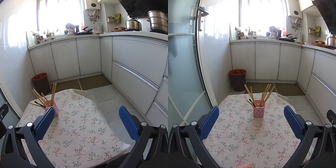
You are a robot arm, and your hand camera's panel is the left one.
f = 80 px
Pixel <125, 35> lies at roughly 23 inches from the camera.
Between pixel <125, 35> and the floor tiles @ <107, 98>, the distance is 30 inches.
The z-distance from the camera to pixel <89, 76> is 60 inches.
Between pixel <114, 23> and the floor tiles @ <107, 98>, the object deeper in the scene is pixel <114, 23>.
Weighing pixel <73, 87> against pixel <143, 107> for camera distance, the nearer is pixel <143, 107>.
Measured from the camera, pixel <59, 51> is 45 inches away.
